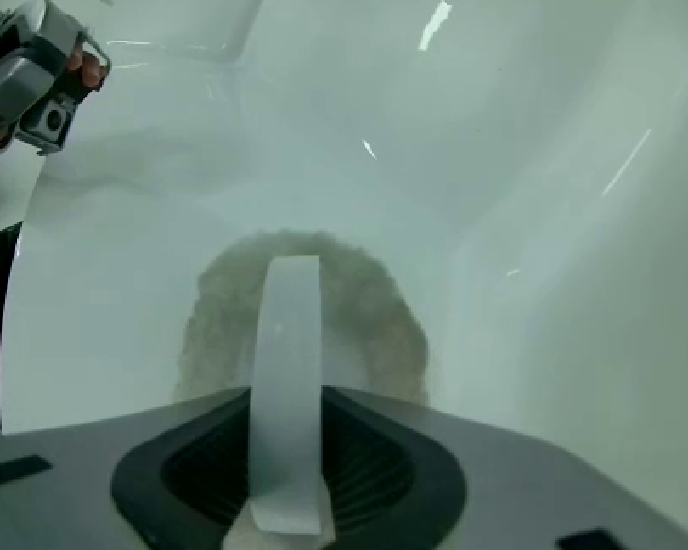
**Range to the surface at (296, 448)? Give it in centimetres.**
8.0

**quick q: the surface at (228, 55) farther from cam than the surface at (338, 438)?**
yes

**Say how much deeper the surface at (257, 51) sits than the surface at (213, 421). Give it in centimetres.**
53.2

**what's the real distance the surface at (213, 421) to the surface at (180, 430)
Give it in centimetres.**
1.0

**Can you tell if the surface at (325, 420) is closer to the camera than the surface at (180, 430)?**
no

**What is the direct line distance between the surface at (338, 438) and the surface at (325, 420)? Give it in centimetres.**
0.9

